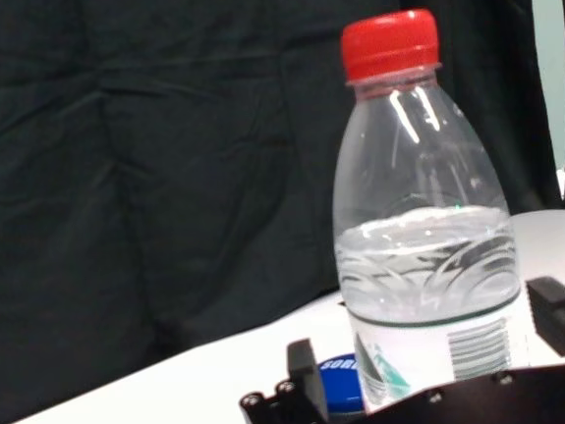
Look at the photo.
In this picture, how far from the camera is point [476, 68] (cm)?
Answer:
Looks like 75.0 centimetres.
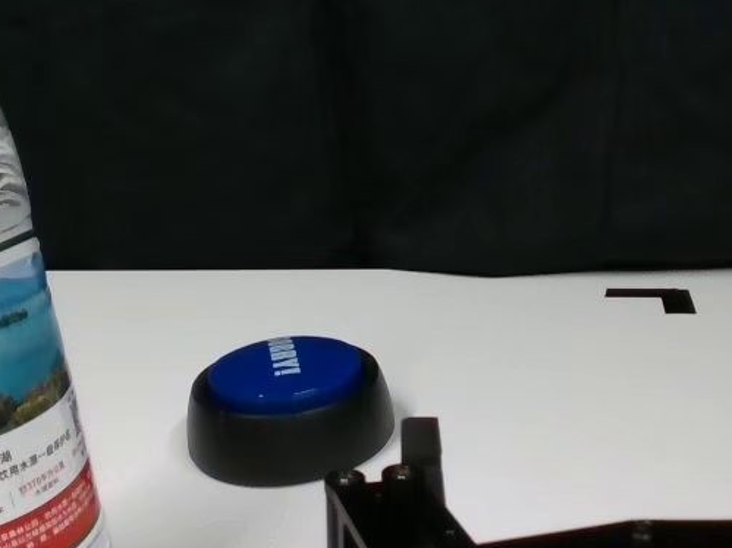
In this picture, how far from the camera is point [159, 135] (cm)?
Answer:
Looks like 59.8 centimetres.
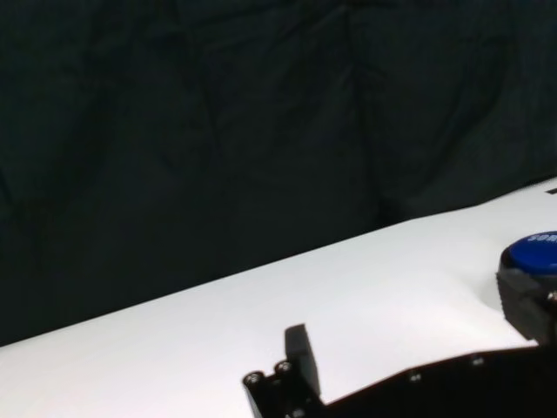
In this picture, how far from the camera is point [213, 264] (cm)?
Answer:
Looks like 58.2 centimetres.
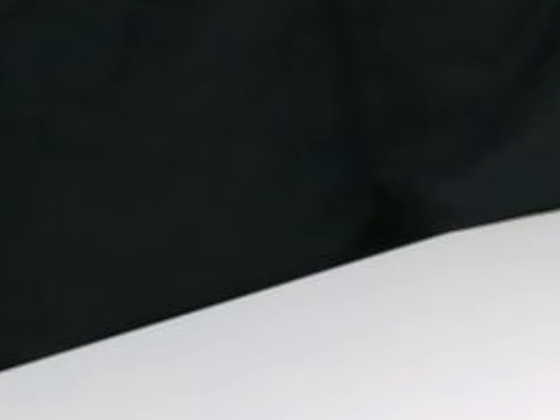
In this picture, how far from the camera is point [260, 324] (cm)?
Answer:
Looks like 57.1 centimetres.
